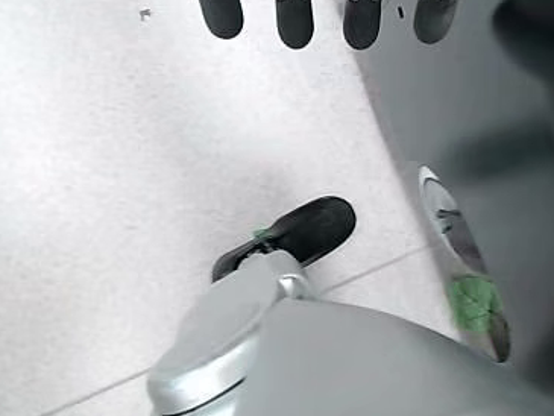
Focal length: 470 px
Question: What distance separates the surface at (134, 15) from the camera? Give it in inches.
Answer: It's 24.3 inches away.

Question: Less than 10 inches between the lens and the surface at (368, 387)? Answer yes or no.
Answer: yes

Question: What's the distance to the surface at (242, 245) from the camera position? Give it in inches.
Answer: The depth is 23.7 inches.

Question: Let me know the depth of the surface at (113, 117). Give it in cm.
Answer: Approximately 61.0 centimetres.

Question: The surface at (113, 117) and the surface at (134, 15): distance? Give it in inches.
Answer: It comes to 5.2 inches.

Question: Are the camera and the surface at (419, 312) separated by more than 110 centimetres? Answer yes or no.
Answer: no

